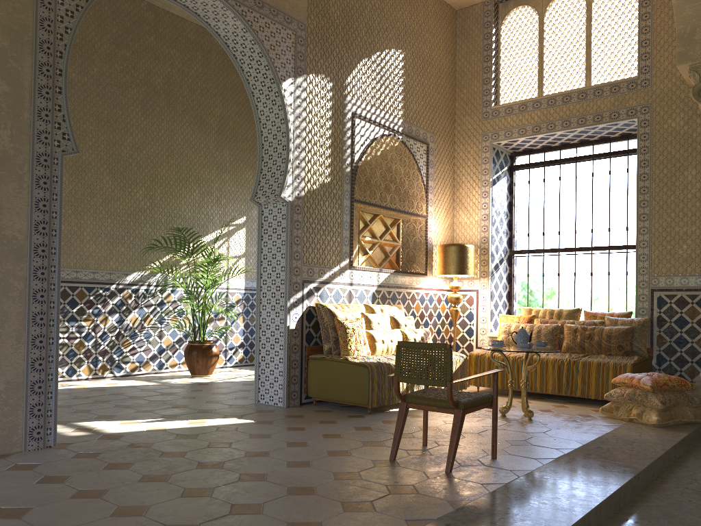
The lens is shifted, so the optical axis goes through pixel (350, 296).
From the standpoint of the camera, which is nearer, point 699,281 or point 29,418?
point 29,418

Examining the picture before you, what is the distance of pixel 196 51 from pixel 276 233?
7041 millimetres

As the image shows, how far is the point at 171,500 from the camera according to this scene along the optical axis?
4.75m

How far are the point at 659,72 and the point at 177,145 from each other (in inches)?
384

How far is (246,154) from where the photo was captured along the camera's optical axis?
1516 cm

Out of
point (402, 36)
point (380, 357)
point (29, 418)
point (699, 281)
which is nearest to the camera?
point (29, 418)

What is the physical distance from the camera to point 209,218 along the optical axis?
14.3 metres

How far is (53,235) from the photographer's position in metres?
6.41

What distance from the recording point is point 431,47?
1233cm

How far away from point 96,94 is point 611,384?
10980 mm

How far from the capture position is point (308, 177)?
9.48 m

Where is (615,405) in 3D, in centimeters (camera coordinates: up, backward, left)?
(-156, -873, -381)

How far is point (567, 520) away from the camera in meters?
4.46

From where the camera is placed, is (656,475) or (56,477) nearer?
(56,477)

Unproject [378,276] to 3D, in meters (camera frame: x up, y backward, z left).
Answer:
(0.37, -10.93, -0.51)

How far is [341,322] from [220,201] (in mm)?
6721

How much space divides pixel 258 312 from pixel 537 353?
4208mm

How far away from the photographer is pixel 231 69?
48.4 ft

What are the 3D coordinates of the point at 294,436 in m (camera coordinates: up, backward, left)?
(-1.64, -7.13, 0.66)

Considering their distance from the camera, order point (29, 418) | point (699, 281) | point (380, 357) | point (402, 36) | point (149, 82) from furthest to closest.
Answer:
point (149, 82)
point (402, 36)
point (699, 281)
point (380, 357)
point (29, 418)

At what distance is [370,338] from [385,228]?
112 inches

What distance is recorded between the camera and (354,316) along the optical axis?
968 cm

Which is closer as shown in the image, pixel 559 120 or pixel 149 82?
pixel 559 120
